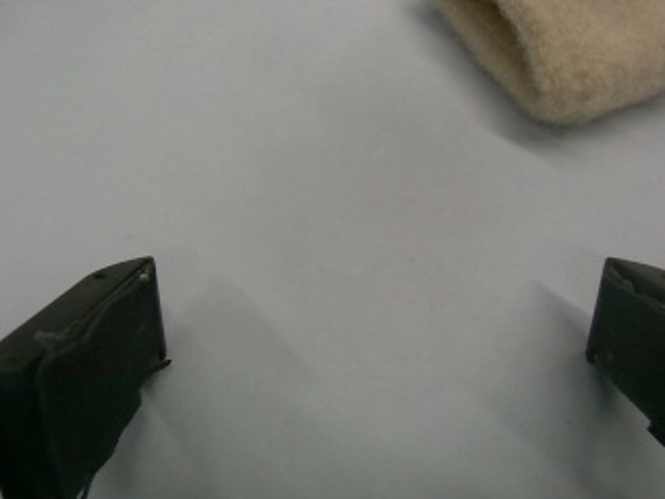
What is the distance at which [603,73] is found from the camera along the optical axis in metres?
0.112

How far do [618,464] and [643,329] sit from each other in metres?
0.037

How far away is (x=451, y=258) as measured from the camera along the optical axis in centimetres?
11.2

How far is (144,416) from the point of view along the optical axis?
0.096 meters

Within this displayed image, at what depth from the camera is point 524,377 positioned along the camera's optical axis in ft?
0.327

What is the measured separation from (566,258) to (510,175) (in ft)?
0.087

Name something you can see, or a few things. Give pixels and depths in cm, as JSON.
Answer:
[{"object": "cream glove", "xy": [601, 48], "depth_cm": 11.2}]

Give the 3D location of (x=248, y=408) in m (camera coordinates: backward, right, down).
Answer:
(-0.097, -0.018, 0.034)

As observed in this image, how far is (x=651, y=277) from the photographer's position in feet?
0.246

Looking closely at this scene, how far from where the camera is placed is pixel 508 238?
0.374 feet

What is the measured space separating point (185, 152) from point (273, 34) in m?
0.053

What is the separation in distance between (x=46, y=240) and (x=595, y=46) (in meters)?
0.147

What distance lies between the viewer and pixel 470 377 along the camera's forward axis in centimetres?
10.0

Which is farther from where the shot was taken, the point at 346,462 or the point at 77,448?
the point at 346,462

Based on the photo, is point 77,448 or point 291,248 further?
point 291,248

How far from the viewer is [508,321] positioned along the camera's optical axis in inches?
4.13

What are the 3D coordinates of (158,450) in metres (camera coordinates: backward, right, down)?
(-0.094, -0.036, 0.042)

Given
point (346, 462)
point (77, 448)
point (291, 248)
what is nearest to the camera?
point (77, 448)
